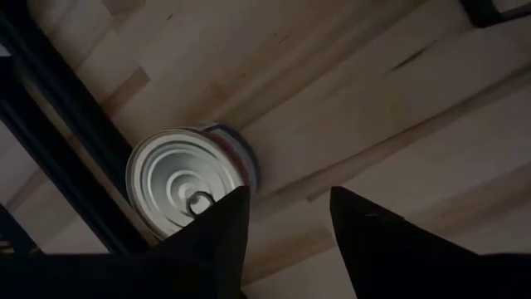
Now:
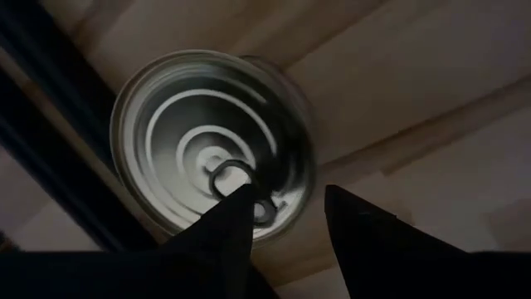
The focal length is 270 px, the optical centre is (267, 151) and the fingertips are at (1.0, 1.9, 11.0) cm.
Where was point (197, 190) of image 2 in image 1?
[179, 210]
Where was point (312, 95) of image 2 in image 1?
[260, 147]
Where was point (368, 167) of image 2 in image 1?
[297, 195]
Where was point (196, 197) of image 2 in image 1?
[178, 214]
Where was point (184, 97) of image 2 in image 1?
[171, 153]
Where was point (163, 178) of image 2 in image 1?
[157, 201]
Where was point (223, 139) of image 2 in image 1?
[195, 178]
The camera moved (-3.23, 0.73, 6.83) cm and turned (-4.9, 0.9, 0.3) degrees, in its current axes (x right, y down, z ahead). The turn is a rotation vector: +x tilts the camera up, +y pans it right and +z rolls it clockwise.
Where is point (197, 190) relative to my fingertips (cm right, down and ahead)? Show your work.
Same point in image 1: (179, 210)
Lens distortion: small
With the camera's turn undone = (179, 210) rotated by (4.9, -0.9, -0.3) degrees = (176, 187)
Disparity in x = 176 − 197 = -21 px
Pixels from centre = 176 − 267 = -91 px
Depth = (focal length × move right − pixels from centre × move ahead) ÷ disparity = (270 × (-3.23) − (-91) × 6.83) ÷ (-21) = (-872.1 − (-621.53)) ÷ (-21) = -250.57 ÷ (-21) = 11.9 cm
Right of the camera = (x − centre x) × depth ÷ focal length = (197 − 267) × 11.9 ÷ 270 = -3.1 cm
Down from the camera = (y − centre y) × depth ÷ focal length = (190 − 151) × 11.9 ÷ 270 = 1.7 cm
Offset = (right, down, depth) − fingertips = (-3.1, 1.7, 11.9) − (1.0, 1.9, 11.0) = (-4.1, -0.2, 0.9) cm
Between the fingers? maybe
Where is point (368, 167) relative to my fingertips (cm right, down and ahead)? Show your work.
Same point in image 1: (297, 195)
Lens distortion: small
With the camera's turn undone = (297, 195) rotated by (4.9, -0.9, -0.3) degrees = (293, 171)
Disparity in x = 293 − 368 = -75 px
Pixels from centre = 293 − 267 = 26 px
Depth = (focal length × move right − pixels from centre × move ahead) ÷ disparity = (270 × (-3.23) − 26 × 6.83) ÷ (-75) = (-872.1 − 177.58) ÷ (-75) = -1049.68 ÷ (-75) = 14.0 cm
Right of the camera = (x − centre x) × depth ÷ focal length = (368 − 267) × 14.0 ÷ 270 = 5.2 cm
Down from the camera = (y − centre y) × depth ÷ focal length = (167 − 151) × 14.0 ÷ 270 = 0.8 cm
Offset = (right, down, depth) − fingertips = (5.2, 0.8, 14.0) − (1.0, 1.9, 11.0) = (4.2, -1.1, 3.0) cm
Between the fingers? no
